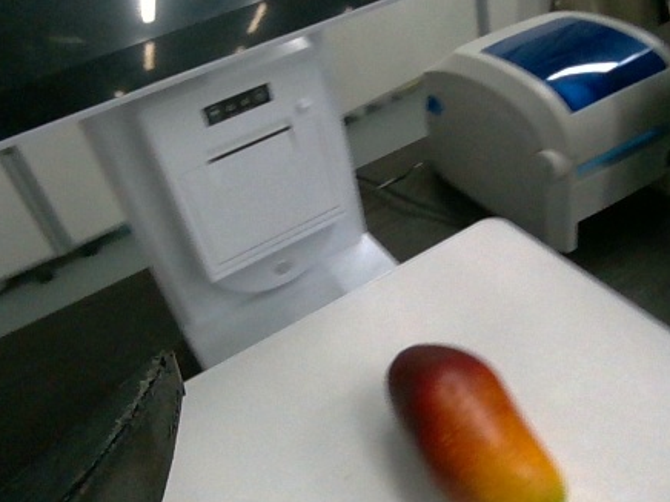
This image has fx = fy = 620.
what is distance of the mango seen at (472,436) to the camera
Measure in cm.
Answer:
approx. 31.2 cm
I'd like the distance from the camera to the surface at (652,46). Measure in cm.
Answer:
approx. 55.1 cm
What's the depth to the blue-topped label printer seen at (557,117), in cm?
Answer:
approx. 51.9 cm
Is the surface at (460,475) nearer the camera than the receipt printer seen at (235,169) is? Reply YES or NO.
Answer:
YES
